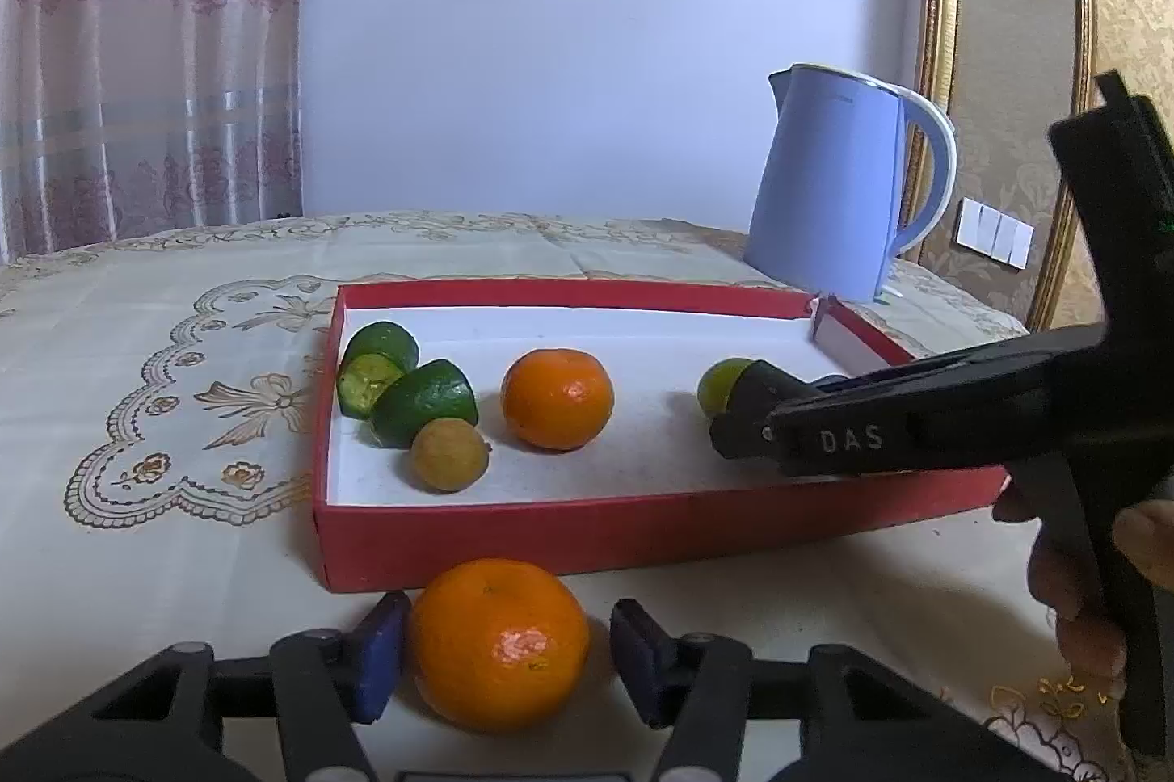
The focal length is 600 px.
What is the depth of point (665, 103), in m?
0.964
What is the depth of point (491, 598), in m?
0.127
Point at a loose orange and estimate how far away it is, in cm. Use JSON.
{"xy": [500, 644], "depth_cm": 12.0}
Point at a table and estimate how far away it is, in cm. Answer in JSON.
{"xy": [48, 470], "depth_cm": 20.5}
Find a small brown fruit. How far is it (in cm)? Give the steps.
Pixel: (449, 458)
Opposite edges: (415, 438), (482, 475)
Span in the image = √((482 - 415)² + (475 - 438)²) = 77 px
Actual span ≈ 2.6 cm
Depth = focal length × actual span / span in the image = 600 × 2.6 / 77 = 20.3 cm
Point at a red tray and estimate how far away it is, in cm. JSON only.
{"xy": [613, 531], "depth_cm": 17.6}
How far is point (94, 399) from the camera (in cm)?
25.5
